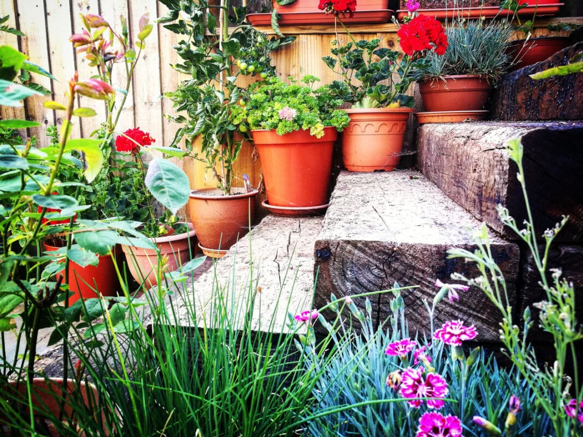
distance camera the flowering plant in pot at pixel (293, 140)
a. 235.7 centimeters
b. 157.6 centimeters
b.
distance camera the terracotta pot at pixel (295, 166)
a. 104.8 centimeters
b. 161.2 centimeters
b.
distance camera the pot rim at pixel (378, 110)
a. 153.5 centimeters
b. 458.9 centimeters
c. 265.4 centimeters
a.
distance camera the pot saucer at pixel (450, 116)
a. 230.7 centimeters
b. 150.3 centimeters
b.
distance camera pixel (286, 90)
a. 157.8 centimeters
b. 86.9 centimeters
a.
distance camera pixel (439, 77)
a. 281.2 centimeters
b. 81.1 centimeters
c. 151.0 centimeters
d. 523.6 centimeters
c.
